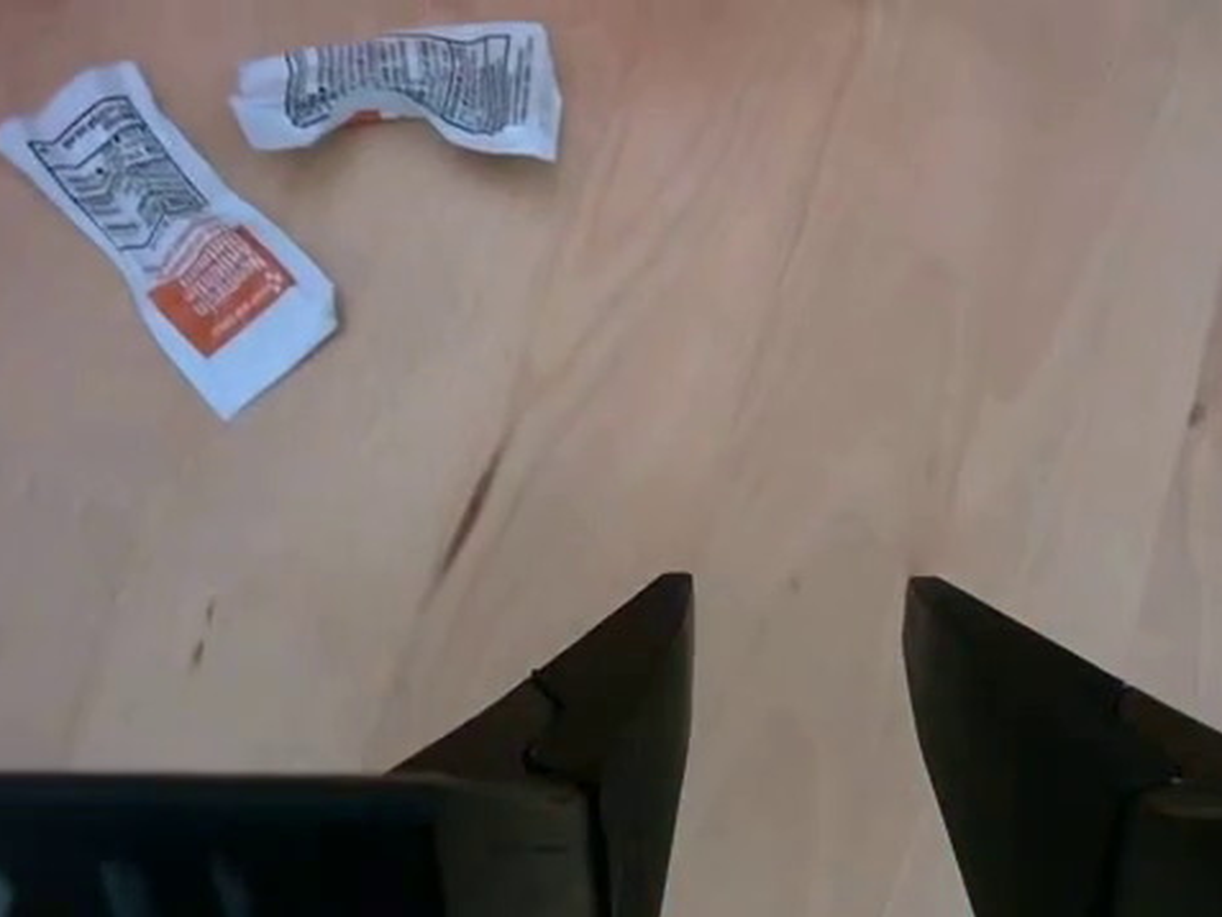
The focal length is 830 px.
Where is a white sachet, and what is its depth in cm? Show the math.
Pixel: (231, 290)
Opposite edges: (60, 92), (289, 367)
Span in the image = sqrt((289 - 60)**2 + (367 - 92)**2) = 358 px
Real span ~ 6.2 cm
Depth = focal length * real span / span in the image = 830 * 6.2 / 358 = 14.4 cm
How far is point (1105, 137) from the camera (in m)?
0.180
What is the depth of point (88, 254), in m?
0.144
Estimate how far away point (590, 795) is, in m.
0.060
